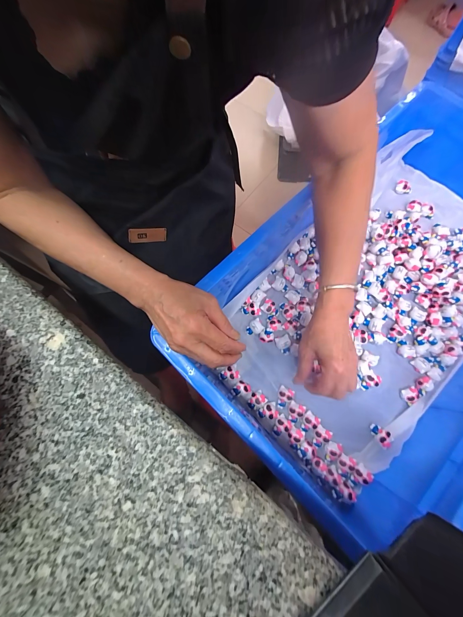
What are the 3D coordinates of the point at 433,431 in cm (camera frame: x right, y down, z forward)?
(30.8, 18.8, 36.6)

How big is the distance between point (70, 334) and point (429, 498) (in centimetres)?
42.9

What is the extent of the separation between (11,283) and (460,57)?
0.909 meters

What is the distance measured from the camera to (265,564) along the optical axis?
0.518 feet

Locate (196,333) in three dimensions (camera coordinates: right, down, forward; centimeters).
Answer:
(-3.7, 2.6, 25.2)

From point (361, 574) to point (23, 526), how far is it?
222mm

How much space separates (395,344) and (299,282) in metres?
0.205

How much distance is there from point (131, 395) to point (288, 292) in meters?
0.342

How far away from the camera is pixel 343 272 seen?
12.38 inches

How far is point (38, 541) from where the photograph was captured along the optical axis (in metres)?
0.160

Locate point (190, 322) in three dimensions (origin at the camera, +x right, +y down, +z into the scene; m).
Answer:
(-0.043, 0.015, 0.252)

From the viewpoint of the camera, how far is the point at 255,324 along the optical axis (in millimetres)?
434

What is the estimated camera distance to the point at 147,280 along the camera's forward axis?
0.279 metres

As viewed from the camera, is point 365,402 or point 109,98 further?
point 365,402

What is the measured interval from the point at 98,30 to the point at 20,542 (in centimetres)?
39.1

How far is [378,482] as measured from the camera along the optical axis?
364mm

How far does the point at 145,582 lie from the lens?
154mm

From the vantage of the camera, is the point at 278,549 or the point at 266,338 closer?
the point at 278,549

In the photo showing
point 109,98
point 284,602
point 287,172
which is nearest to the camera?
point 284,602

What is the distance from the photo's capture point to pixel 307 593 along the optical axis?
0.503 feet

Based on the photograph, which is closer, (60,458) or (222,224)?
(60,458)

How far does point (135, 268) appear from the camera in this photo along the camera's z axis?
0.278 m

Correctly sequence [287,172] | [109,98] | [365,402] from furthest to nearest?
[287,172], [365,402], [109,98]
